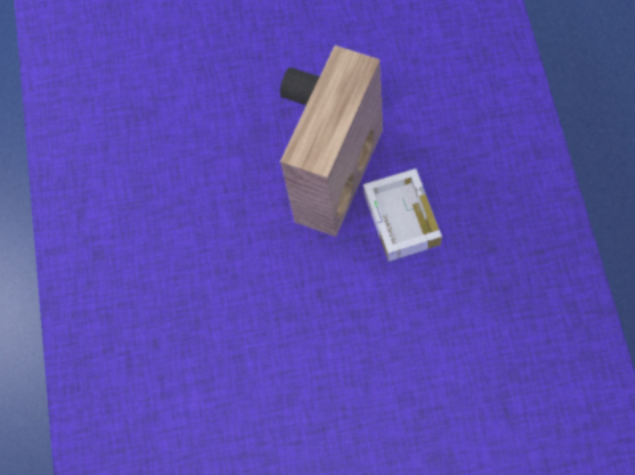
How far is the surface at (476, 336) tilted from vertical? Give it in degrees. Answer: approx. 90°
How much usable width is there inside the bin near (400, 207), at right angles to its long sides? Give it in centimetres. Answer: approx. 4.1 cm
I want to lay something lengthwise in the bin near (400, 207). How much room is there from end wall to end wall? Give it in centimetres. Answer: approx. 6.5 cm
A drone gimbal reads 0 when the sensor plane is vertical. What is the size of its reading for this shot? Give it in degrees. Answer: approx. 66°
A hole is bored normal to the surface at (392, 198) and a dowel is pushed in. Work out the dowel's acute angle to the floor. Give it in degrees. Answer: approx. 90°
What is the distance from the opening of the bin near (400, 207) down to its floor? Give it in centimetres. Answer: approx. 1.4 cm
